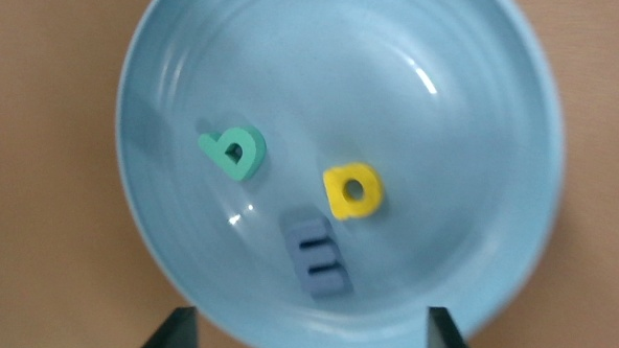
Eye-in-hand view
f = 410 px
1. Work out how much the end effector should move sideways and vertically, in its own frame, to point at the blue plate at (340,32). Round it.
0.01 m right and 0.12 m up
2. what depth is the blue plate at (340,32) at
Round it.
0.18 m
